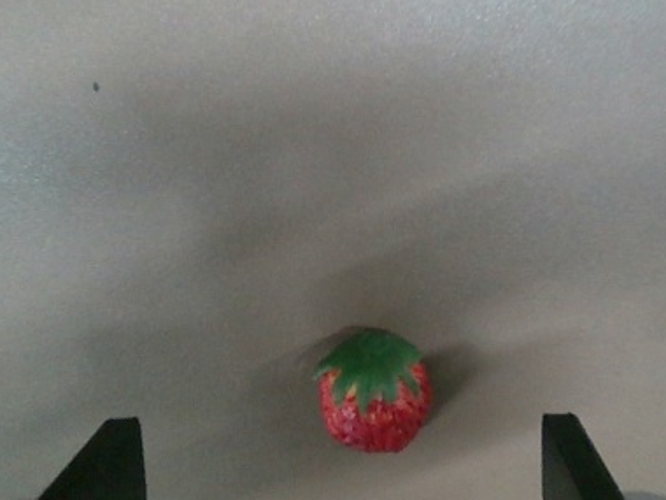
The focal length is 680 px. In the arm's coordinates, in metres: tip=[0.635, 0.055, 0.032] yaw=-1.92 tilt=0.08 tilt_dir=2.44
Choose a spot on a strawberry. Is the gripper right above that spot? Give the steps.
Strawberry: at (374, 386)
Going straight down, the gripper lands at: (349, 384)
Gap right in the image ~ 0.007 m
Gap up in the image ~ -0.001 m
Image right, in the arm's axes = (cos(yaw), sin(yaw)) = (cos(-1.92), sin(-1.92)) = (-0.342, -0.940)
Image up, in the arm's axes = (-sin(yaw), cos(yaw)) = (0.940, -0.342)
Move = gap right * image right + gap up * image up = 0.007 * (-0.342, -0.940) + (-0.001) * (0.940, -0.342) = (-0.003, -0.006) m
Goal = tip + move = (0.635, 0.055) + (-0.003, -0.006) = (0.632, 0.049) m
Distance to move = sqrt((-0.003)**2 + (-0.006)**2) = 0.007 m
Lined up (within 0.02 m)? 0.007 < 0.02, so yes
